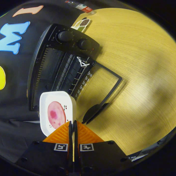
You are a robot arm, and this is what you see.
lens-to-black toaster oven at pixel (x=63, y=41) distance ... 16.2 centimeters.
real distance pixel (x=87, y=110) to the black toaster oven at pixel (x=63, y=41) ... 25.0 centimeters.
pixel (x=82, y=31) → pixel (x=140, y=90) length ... 41.8 centimeters.
